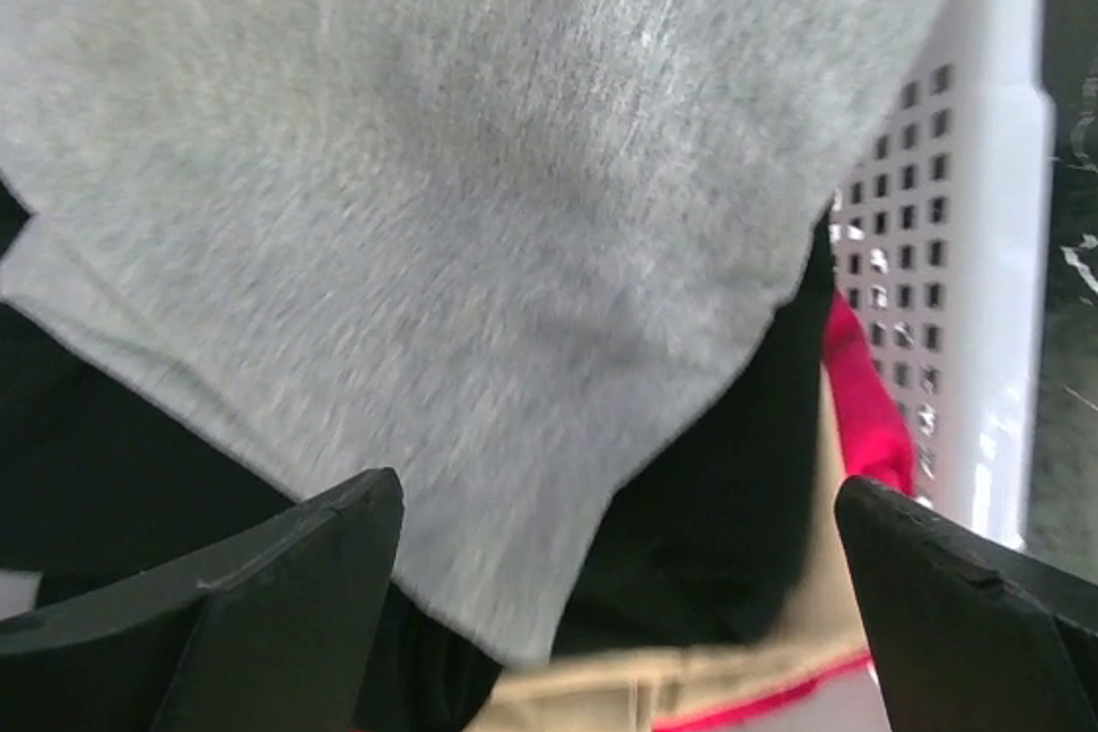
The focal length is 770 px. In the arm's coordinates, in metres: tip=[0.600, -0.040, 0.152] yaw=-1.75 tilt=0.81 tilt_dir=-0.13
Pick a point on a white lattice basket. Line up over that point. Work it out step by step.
White lattice basket: pixel (938, 232)
Spot straight below the gripper: (623, 482)
Gap right in the image ≈ 0.075 m
Gap up in the image ≈ 0.057 m
Image right, in the arm's axes = (cos(yaw), sin(yaw)) = (cos(-1.75), sin(-1.75)) = (-0.178, -0.984)
Image up, in the arm's axes = (-sin(yaw), cos(yaw)) = (0.984, -0.178)
Move = gap right · image right + gap up · image up = 0.075 · (-0.178, -0.984) + 0.057 · (0.984, -0.178) = (0.043, -0.084) m
Target = tip + move = (0.600, -0.040) + (0.043, -0.084) = (0.643, -0.124) m
Length of the move = √(0.043² + (-0.084)²) = 0.094 m
Already lined up (within 0.02 m)? 0.094 ≥ 0.02, so no
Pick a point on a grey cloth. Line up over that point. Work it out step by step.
Grey cloth: pixel (438, 197)
Spot straight below the gripper: (623, 482)
Gap right in the image ≈ -0.044 m
Gap up in the image ≈ 0.061 m
Image right, in the arm's axes = (cos(yaw), sin(yaw)) = (cos(-1.75), sin(-1.75)) = (-0.178, -0.984)
Image up, in the arm's axes = (-sin(yaw), cos(yaw)) = (0.984, -0.178)
Move = gap right · image right + gap up · image up = -0.044 · (-0.178, -0.984) + 0.061 · (0.984, -0.178) = (0.068, 0.032) m
Target = tip + move = (0.600, -0.040) + (0.068, 0.032) = (0.668, -0.008) m
Length of the move = √(0.068² + 0.032²) = 0.075 m
Already lined up (within 0.02 m)? 0.075 ≥ 0.02, so no
